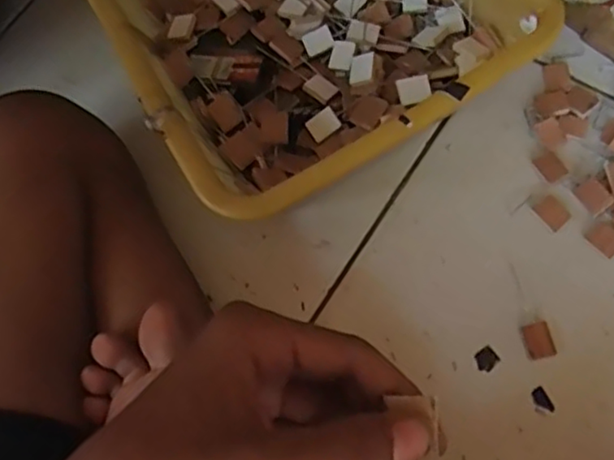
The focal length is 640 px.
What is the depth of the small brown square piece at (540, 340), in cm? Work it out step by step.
Edges: (532, 321), (544, 358)
True span ≈ 2.7 cm
Span in pixels = √((544 - 532)² + (358 - 321)²) = 39 px
Depth = focal length × true span / span in pixels = 640 × 2.7 / 39 = 44.3 cm
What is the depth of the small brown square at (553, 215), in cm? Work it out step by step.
Edges: (537, 198), (564, 225)
True span ≈ 2.9 cm
Span in pixels = √((564 - 537)² + (225 - 198)²) = 38 px
Depth = focal length × true span / span in pixels = 640 × 2.9 / 38 = 48.8 cm
